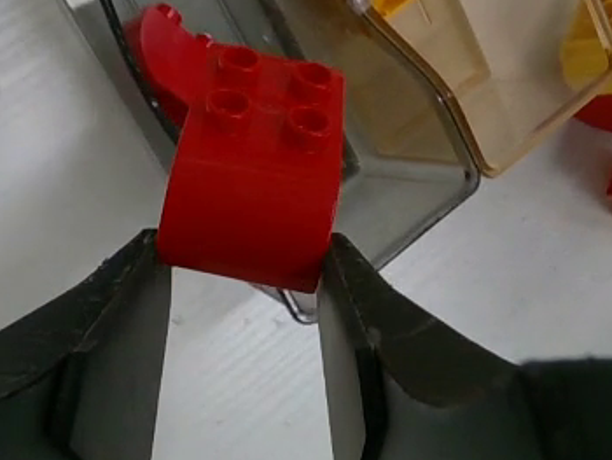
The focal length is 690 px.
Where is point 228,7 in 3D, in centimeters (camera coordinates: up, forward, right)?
(8.2, 24.6, -2.9)

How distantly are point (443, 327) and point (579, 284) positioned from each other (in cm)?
28.6

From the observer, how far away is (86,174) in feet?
0.756

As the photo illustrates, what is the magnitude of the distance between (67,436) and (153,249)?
0.059 m

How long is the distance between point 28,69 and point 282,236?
0.448ft

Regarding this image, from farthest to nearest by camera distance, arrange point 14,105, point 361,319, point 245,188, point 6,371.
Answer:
point 14,105 → point 245,188 → point 361,319 → point 6,371

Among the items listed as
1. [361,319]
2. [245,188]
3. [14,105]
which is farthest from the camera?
[14,105]

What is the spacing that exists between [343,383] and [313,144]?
0.167 ft

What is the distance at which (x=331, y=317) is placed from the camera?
11.3 centimetres

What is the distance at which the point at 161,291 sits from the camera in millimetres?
138

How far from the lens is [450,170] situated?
234 millimetres

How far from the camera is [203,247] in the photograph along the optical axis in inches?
5.00

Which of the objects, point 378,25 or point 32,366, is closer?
point 32,366

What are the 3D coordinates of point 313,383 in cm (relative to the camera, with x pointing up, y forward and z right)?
(-6.2, 28.5, 0.3)

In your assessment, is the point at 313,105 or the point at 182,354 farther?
the point at 182,354

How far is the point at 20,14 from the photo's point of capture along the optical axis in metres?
0.213

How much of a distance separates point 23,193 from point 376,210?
0.122 meters

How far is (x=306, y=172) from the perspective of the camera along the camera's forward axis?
0.128 meters

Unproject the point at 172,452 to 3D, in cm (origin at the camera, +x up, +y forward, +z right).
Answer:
(-8.2, 25.9, -5.0)

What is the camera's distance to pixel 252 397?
0.272 metres

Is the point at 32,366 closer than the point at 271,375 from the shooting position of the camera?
Yes

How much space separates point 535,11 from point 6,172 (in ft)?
0.797

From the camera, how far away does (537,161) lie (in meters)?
0.330
